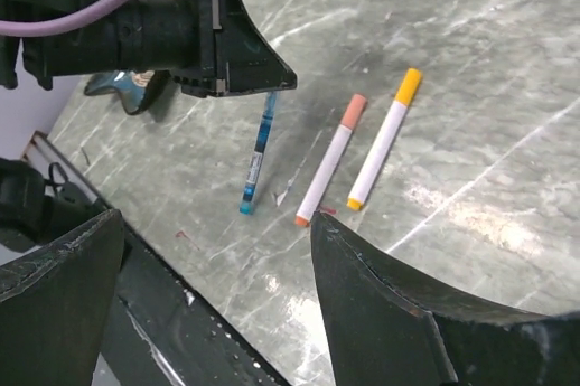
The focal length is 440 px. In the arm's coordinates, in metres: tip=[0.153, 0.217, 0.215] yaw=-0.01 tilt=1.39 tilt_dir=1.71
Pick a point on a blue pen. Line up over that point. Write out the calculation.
Blue pen: pixel (268, 115)
Where the gripper would land: (423, 304)
Offset right in the picture ≈ -0.093 m
Offset up in the picture ≈ 0.169 m
Picture right, in the arm's axes = (cos(yaw), sin(yaw)) = (cos(-0.01), sin(-0.01)) = (1.000, -0.010)
Picture up, in the arm's axes = (-sin(yaw), cos(yaw)) = (0.010, 1.000)
Move = offset right × picture right + offset up × picture up = -0.093 × (1.000, -0.010) + 0.169 × (0.010, 1.000) = (-0.091, 0.170) m
New position = tip + move = (0.153, 0.217) + (-0.091, 0.170) = (0.062, 0.387) m
Distance to move = √((-0.091)² + 0.170²) = 0.193 m
Lined up before the move (within 0.02 m)? 0.193 ≥ 0.02, so no
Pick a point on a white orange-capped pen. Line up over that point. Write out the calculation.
White orange-capped pen: pixel (337, 146)
Where the gripper would land: (423, 304)
Offset right in the picture ≈ -0.045 m
Offset up in the picture ≈ 0.136 m
Picture right, in the arm's axes = (cos(yaw), sin(yaw)) = (cos(-0.01), sin(-0.01)) = (1.000, -0.010)
Picture up, in the arm's axes = (-sin(yaw), cos(yaw)) = (0.010, 1.000)
Move = offset right × picture right + offset up × picture up = -0.045 × (1.000, -0.010) + 0.136 × (0.010, 1.000) = (-0.044, 0.136) m
New position = tip + move = (0.153, 0.217) + (-0.044, 0.136) = (0.109, 0.353) m
Distance to move = √((-0.044)² + 0.136²) = 0.143 m
Lined up before the move (within 0.02 m)? 0.143 ≥ 0.02, so no
